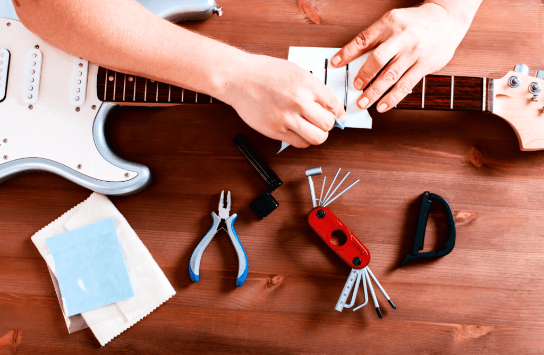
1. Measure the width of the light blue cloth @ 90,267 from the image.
8.9cm
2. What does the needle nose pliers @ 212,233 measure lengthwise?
12.1cm
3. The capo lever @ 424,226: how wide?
4.8cm
